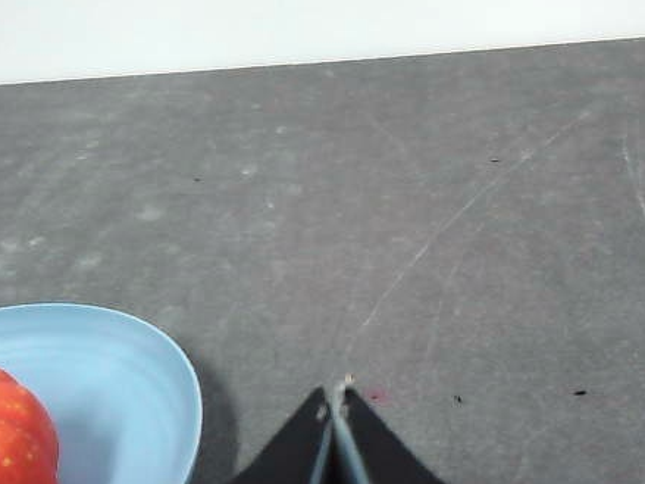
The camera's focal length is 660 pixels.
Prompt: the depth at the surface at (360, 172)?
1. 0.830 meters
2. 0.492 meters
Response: 2

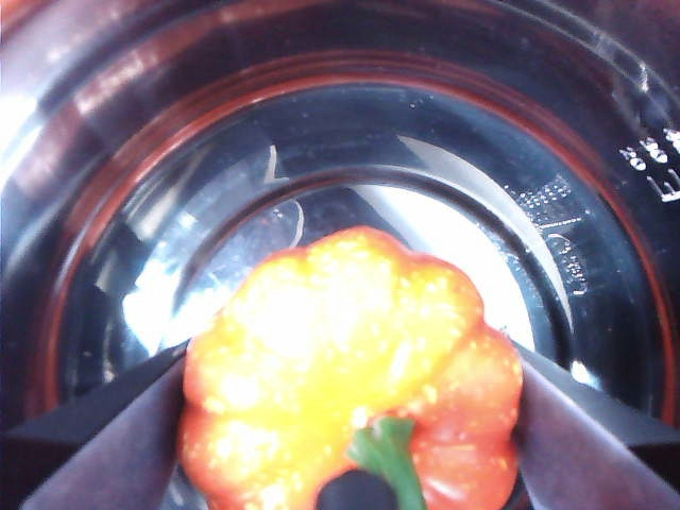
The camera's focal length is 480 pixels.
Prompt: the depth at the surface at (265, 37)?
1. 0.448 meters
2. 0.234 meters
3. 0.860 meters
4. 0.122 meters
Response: 4

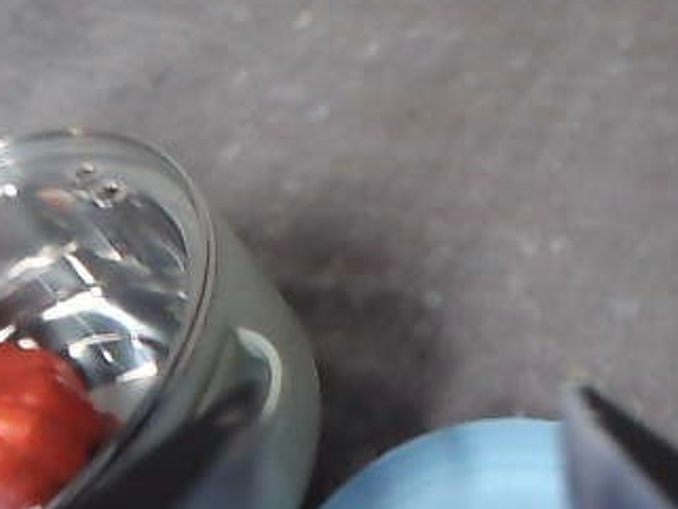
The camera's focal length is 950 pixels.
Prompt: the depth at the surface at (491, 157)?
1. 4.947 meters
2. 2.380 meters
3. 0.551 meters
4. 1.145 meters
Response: 3

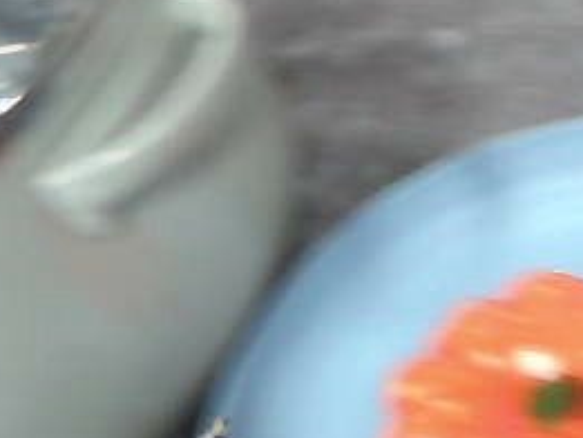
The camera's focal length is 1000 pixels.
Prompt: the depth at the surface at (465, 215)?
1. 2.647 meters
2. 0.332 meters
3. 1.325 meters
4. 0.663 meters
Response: 2

